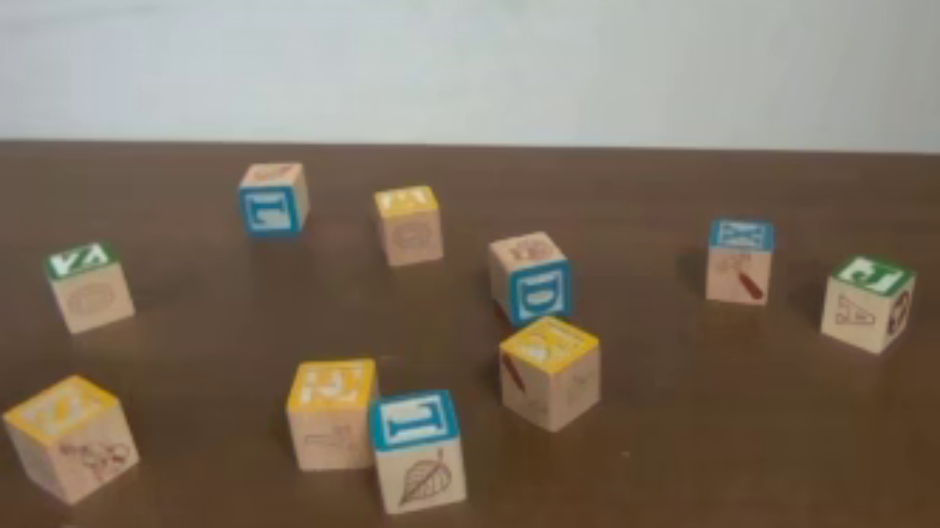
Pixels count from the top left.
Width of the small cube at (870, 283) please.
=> About 3.4 cm.
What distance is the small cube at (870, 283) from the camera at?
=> Approximately 41.3 cm.
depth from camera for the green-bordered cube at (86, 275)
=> Looks like 43.4 cm.
